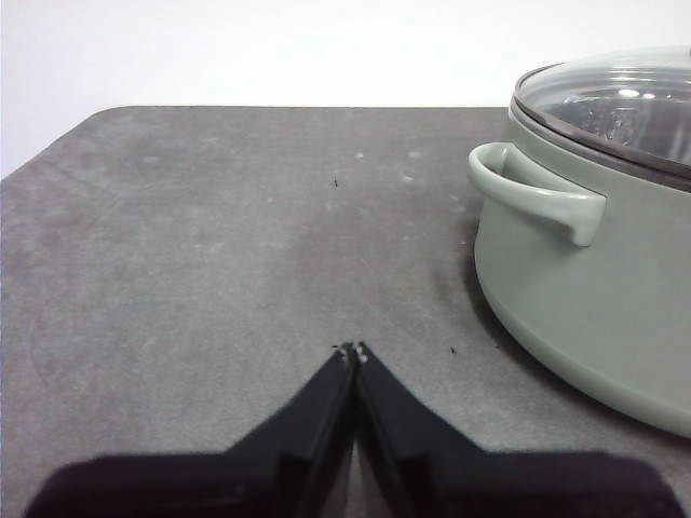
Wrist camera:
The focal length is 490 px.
I want the depth gap: how far behind the spot at pixel 27,385 is the spot at pixel 311,55? Give it in cm. Return JSON.
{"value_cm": 44.4}
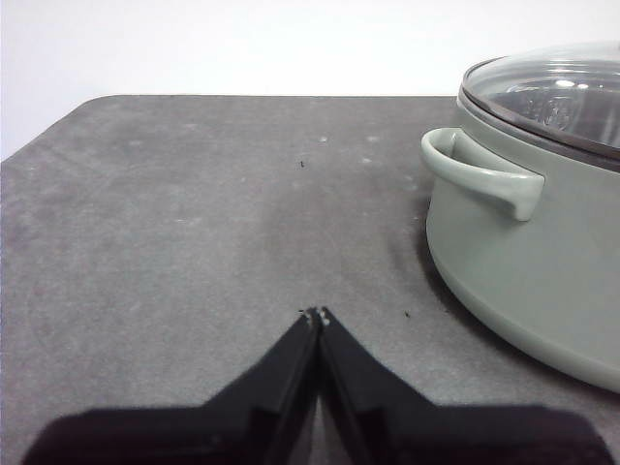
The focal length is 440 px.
I want the depth gap: how far behind the spot at pixel 117,294 is the spot at pixel 384,160? Give it in cm. Return JSON.
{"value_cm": 20.6}
